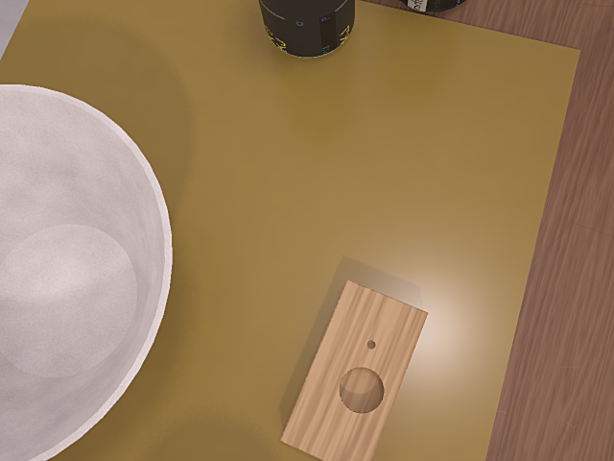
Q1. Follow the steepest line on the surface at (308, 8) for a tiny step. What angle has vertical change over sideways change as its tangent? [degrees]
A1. 90

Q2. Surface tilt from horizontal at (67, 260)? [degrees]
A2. 0

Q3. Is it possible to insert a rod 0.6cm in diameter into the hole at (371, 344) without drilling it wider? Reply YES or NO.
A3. NO

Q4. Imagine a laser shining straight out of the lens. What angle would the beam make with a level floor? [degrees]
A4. 74

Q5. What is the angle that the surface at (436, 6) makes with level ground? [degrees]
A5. 90

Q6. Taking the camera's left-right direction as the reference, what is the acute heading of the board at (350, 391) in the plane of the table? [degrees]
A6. 67

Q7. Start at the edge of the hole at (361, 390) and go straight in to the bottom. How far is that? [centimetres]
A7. 0.9

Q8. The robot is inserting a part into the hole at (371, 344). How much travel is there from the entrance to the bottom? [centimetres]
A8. 0.3

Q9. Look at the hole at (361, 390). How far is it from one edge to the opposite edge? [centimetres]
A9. 2.1

